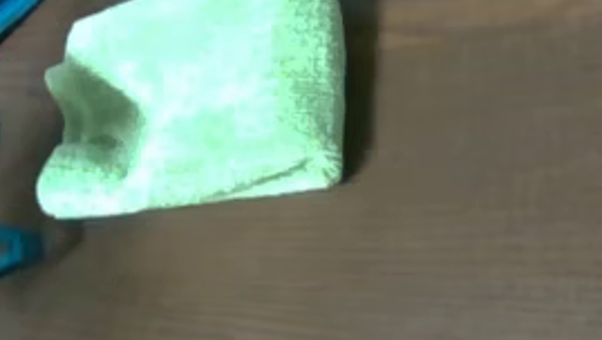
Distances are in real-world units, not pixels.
point (450, 238) ↔ point (251, 99) distance	105mm.
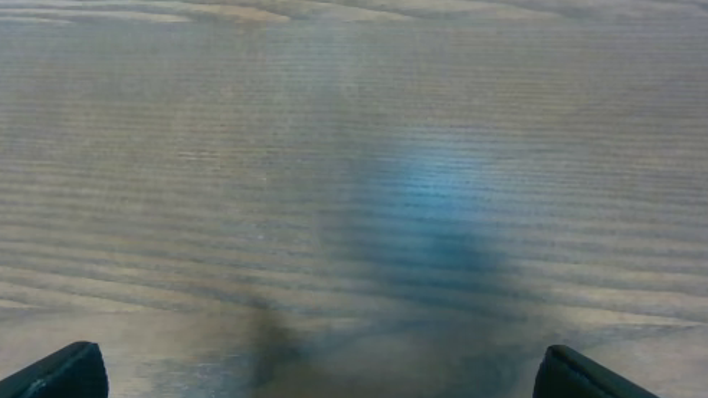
point (511, 334) ↔ point (325, 246) distance	82mm.
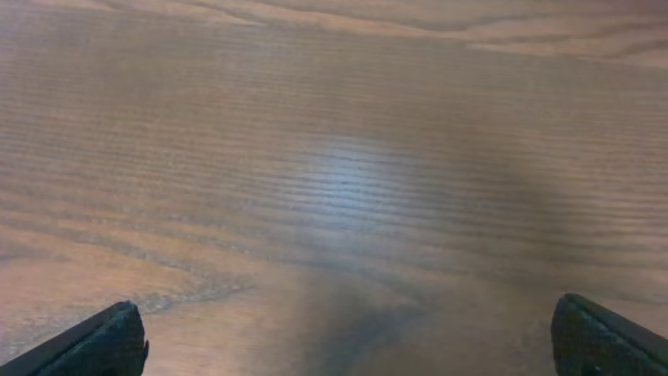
point (237, 197) ↔ point (361, 124) distance	82mm.
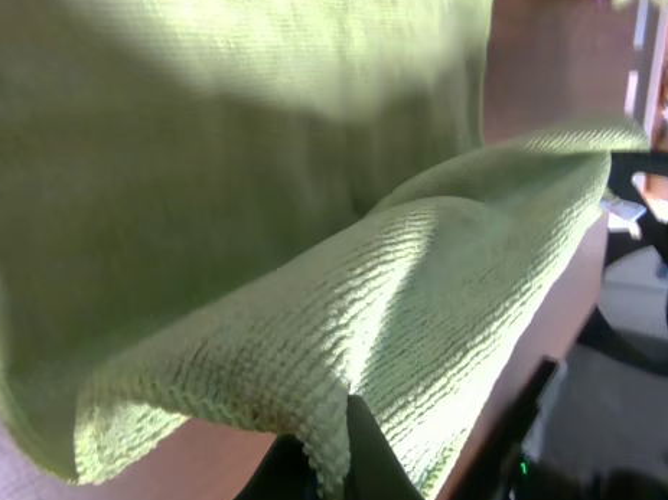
point (436, 183) ↔ point (611, 381) distance	3265mm.
